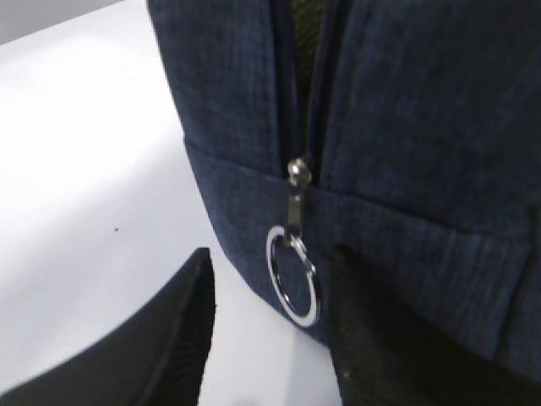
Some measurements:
Operator: Distance of pixel (383, 277) from the lens in centimetres? No need to be exact. Number only.
Robot: 11
Operator: Distance of pixel (69, 238) from the lens in centimetres? No need to be exact. Number only.
Robot: 24
Operator: Distance of pixel (82, 263) from the lens in centimetres? No need to be exact. Number only.
Robot: 23
Operator: Distance of pixel (408, 23) from the lens in centimetres? No need to be exact. Number only.
Robot: 7
Operator: Distance of pixel (425, 241) from the lens in centimetres? No need to be exact. Number only.
Robot: 10
Operator: Distance of pixel (472, 359) from the lens in centimetres? No need to be exact. Number only.
Robot: 7
Operator: Measure pixel (425, 241) to pixel (472, 359), straight line. In centimetres, please. No need to be exact. Number only.
Robot: 3
